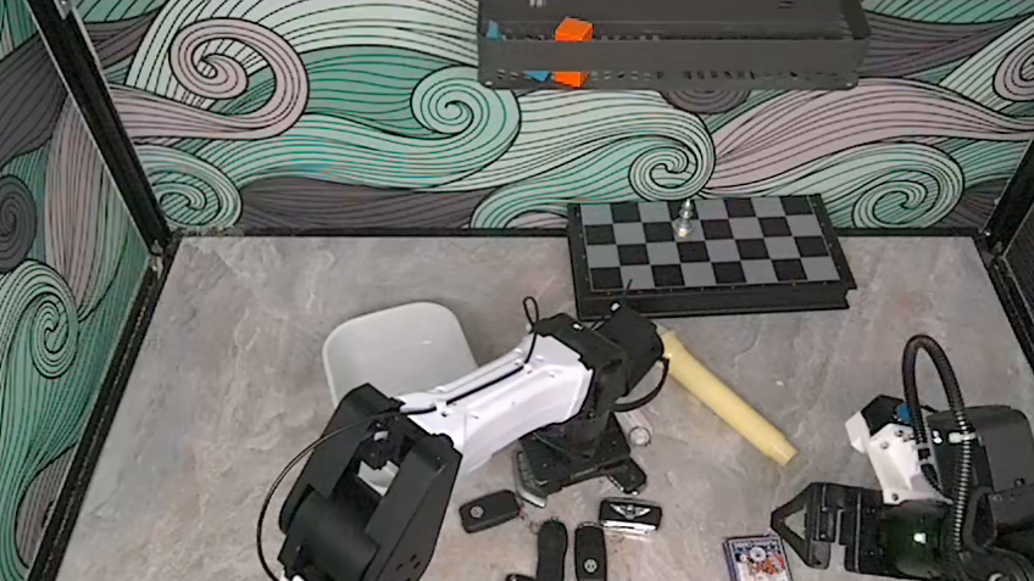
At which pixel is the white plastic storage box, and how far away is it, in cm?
(420, 345), 108.0 cm
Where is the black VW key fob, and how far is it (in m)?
(501, 507), 0.959 m
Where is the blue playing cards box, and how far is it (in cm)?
(759, 565), 90.3 cm
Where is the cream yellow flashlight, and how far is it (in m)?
(682, 361), 1.057 m
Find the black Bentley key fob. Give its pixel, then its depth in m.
(617, 513), 0.952 m
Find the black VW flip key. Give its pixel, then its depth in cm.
(593, 551), 92.5 cm
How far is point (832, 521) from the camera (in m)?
0.70
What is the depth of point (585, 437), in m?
0.82
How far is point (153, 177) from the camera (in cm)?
120.4
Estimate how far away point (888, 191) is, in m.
1.24
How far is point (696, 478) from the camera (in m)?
1.00
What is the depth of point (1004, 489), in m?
0.59
